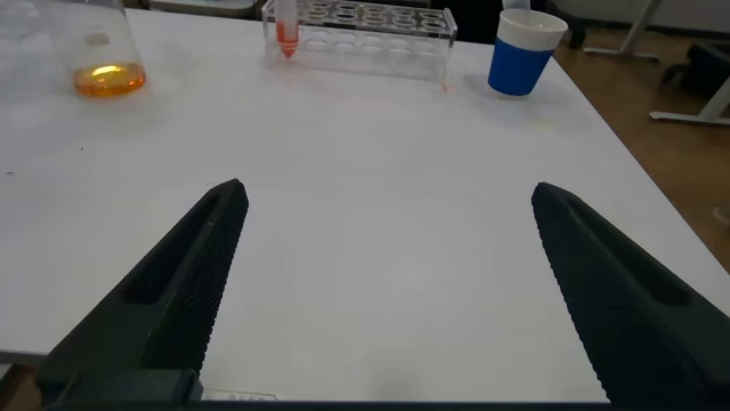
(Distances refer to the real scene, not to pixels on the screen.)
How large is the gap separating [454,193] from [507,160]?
3.49 inches

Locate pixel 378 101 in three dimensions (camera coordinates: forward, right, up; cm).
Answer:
(45.6, 2.0, 13.4)

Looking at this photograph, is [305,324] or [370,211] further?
[370,211]

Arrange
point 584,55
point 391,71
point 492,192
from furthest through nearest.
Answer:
point 584,55, point 391,71, point 492,192

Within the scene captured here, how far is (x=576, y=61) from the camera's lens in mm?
2552

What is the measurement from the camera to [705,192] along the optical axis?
62.36 inches

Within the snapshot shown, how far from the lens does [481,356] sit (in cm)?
23.3

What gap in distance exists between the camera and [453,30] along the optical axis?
46.8 cm

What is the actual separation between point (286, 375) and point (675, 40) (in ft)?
13.79

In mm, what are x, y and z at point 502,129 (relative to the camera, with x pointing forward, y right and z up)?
(432, 164, 94)

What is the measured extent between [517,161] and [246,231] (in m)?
0.28

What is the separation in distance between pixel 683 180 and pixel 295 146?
76.87 inches

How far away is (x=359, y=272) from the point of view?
0.891 feet

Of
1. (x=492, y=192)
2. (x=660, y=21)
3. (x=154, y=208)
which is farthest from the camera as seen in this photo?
(x=660, y=21)

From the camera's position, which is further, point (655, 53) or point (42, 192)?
point (655, 53)

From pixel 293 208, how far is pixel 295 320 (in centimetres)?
10.5

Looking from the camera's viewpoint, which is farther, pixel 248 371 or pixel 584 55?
pixel 584 55

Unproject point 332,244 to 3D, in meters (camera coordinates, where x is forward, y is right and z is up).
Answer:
(0.288, -0.023, -0.027)

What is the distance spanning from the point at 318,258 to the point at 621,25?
4.00 metres

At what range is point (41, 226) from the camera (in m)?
0.28

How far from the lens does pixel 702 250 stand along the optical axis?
31.6 cm

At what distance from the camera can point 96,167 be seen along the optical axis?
0.33 meters

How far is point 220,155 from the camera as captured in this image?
0.36 meters
